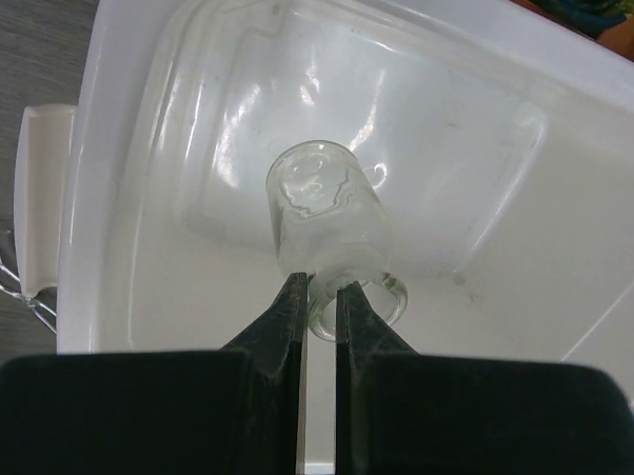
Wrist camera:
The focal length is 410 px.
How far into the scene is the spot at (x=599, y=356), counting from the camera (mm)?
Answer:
275 mm
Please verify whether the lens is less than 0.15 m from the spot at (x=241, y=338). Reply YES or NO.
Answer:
YES
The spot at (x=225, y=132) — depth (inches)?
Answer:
11.6 in
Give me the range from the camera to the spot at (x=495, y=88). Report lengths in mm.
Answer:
309 mm
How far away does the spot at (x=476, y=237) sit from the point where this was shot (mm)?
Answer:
385 mm
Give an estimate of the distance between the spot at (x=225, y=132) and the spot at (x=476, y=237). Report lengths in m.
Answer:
0.246 m
